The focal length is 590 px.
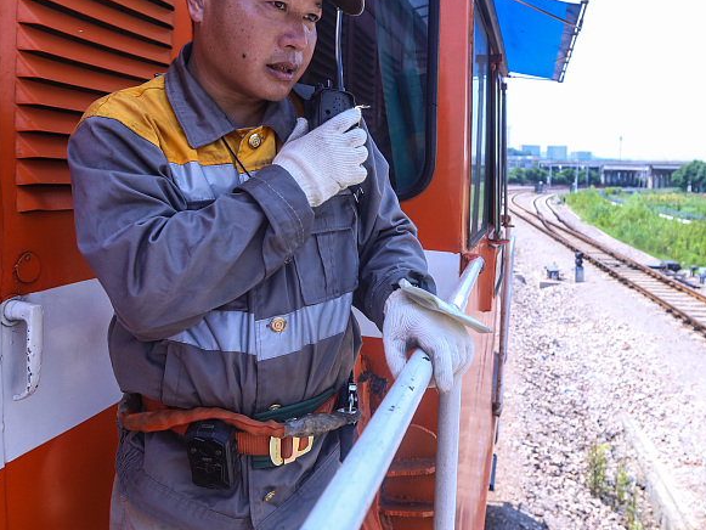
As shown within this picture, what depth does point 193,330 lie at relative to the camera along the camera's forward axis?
1.28 meters

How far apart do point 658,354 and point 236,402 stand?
30.7 feet

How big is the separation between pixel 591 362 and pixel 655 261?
10.6 meters

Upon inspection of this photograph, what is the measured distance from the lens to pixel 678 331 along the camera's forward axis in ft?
33.6

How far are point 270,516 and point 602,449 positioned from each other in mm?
5840

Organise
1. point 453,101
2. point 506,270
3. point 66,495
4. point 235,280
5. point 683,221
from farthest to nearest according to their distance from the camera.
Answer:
point 683,221, point 506,270, point 453,101, point 66,495, point 235,280

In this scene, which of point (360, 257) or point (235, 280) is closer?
point (235, 280)

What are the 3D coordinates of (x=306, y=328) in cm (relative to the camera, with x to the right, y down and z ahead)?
(-10, 14, 137)

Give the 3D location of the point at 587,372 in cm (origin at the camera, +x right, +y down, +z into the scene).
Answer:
(347, 156, 874)

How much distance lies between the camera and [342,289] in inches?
57.8

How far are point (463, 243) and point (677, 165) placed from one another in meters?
84.5

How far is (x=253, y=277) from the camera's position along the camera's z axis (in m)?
1.22

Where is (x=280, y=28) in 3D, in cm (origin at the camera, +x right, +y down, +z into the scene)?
(-17, -54, 132)

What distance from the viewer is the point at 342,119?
1.34 m

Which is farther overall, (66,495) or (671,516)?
(671,516)

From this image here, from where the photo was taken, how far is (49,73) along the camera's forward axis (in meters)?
1.30

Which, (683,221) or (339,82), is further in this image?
(683,221)

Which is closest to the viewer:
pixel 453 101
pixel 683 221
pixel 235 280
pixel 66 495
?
pixel 235 280

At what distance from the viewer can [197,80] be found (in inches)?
54.3

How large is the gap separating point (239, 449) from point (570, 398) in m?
7.28

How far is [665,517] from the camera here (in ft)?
16.9

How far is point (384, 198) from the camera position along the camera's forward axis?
5.35ft

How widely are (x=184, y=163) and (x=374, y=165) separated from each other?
1.69 ft
